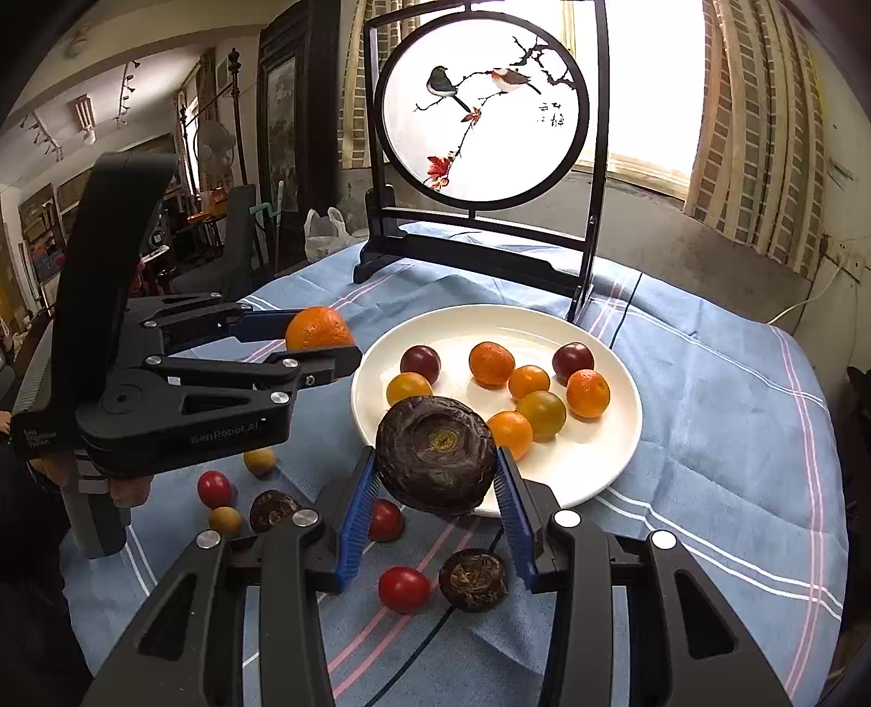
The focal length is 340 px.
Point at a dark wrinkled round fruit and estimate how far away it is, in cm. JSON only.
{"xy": [436, 454], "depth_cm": 10.8}
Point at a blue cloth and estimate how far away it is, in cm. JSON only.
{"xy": [708, 381], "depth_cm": 31.3}
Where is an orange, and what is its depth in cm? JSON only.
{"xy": [319, 329], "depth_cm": 17.1}
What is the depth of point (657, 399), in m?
0.301
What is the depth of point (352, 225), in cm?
149.6
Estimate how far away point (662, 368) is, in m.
0.338
